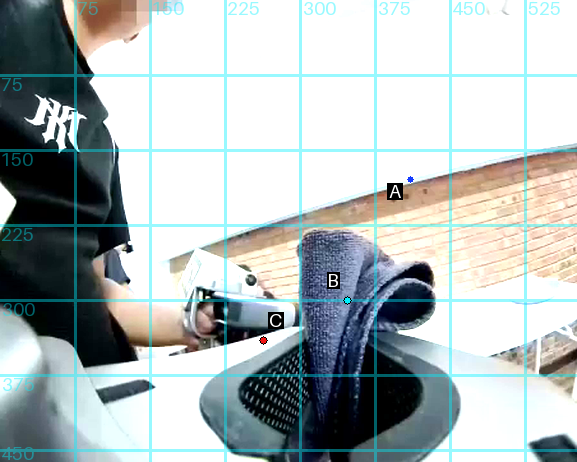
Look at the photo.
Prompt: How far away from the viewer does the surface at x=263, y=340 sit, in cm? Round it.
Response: 9

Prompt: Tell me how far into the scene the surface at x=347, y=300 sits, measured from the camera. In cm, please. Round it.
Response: 8

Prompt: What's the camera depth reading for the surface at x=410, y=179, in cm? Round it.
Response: 82

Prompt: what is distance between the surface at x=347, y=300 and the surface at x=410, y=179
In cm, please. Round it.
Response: 98

